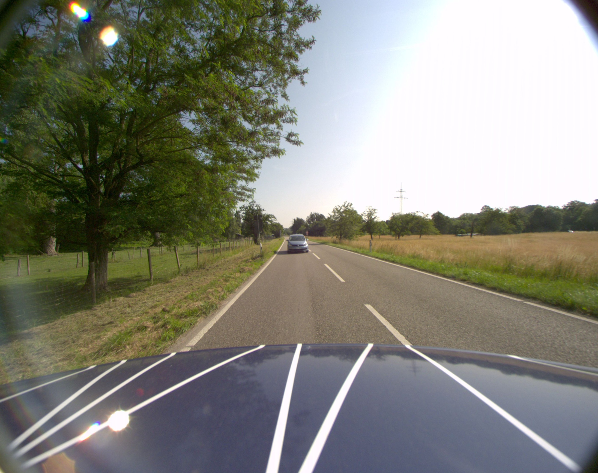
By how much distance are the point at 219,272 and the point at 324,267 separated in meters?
5.38

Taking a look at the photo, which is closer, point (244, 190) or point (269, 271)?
point (269, 271)

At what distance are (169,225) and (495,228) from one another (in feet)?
332

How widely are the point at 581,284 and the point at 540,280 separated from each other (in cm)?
68

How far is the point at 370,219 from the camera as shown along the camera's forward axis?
46609 mm

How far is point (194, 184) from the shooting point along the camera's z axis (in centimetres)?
498

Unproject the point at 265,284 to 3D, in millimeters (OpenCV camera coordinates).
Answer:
(-1215, 1582, 7345)

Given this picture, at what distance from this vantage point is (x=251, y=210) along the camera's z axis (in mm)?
33204

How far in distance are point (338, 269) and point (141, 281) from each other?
10780 mm

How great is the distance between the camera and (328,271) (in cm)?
898

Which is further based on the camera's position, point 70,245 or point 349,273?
point 70,245

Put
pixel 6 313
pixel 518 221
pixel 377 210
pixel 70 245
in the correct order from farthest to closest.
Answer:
1. pixel 518 221
2. pixel 377 210
3. pixel 70 245
4. pixel 6 313

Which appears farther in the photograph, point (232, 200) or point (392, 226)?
point (392, 226)

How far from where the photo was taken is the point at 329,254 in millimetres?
15444

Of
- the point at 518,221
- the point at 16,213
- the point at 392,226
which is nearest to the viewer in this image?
the point at 16,213

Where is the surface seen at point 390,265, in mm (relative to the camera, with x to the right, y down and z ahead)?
(4215, 1258, 9841)

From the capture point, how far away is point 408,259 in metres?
10.4

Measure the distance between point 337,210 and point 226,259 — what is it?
66.3 feet

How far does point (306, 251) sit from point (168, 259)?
17.2 metres

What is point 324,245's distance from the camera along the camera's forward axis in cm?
2486

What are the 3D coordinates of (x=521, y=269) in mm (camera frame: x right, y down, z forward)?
(6751, 935, 6396)

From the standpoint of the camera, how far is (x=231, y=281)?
7.20 m

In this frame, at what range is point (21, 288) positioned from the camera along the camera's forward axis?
11.4 meters
